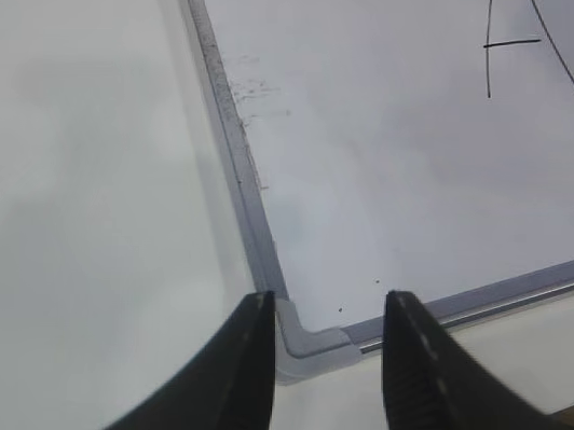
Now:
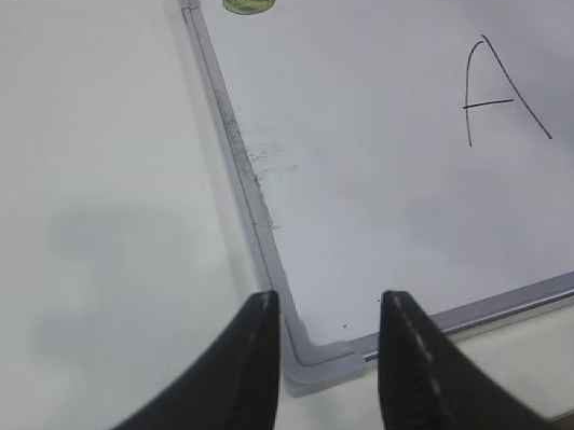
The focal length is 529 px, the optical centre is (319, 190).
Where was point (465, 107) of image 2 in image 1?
[486, 46]
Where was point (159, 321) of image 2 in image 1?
[131, 296]
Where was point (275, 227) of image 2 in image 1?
[264, 188]
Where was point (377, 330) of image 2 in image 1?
[376, 318]
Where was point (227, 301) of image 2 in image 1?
[208, 274]
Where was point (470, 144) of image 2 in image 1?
[488, 95]
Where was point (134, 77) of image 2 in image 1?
out of view
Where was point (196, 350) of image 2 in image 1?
[175, 332]
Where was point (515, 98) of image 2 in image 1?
[543, 38]
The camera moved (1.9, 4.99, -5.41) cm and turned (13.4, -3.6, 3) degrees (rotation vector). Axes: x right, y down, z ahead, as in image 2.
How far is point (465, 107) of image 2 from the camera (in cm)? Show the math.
In image 1: (486, 46)
Lens distortion: small
Without the rotation = (486, 46) rotated by (-13.4, 3.6, -3) degrees = (512, 162)
Disparity in y = 162 − 107 = 55 px
Pixels from centre = 162 − 190 = -28 px
Depth = (focal length × move down − pixels from centre × move ahead) / disparity = (529 × 4.99 − (-28) × (-5.41)) / 55 = (2639.71 − 151.48) / 55 = 2488.23 / 55 = 45.2 cm
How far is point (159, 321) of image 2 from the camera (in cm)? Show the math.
In image 1: (131, 296)
Lens distortion: small
Without the rotation = (131, 296) rotated by (-13.4, 3.6, -3) degrees = (164, 440)
Disparity in y = 440 − 321 = 119 px
Pixels from centre = 440 − 190 = 250 px
Depth = (focal length × move down − pixels from centre × move ahead) / disparity = (529 × 4.99 − 250 × (-5.41)) / 119 = (2639.71 − (-1352.5)) / 119 = 3992.21 / 119 = 33.5 cm
